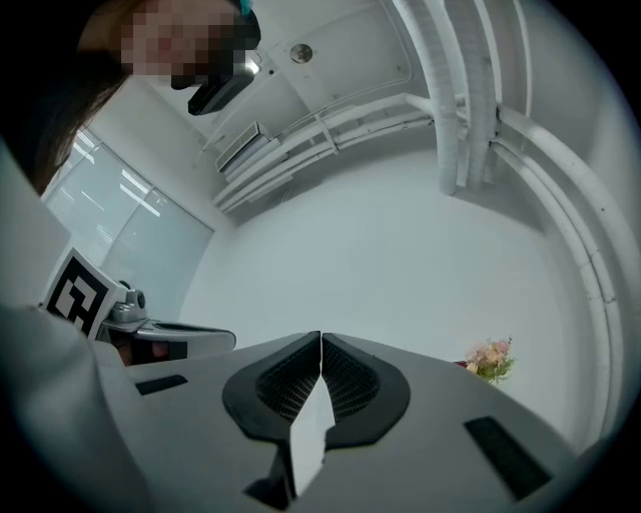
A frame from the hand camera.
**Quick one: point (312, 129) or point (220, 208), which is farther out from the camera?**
point (220, 208)

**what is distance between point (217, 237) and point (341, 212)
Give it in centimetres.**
186.3

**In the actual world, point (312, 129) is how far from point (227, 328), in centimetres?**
199.5

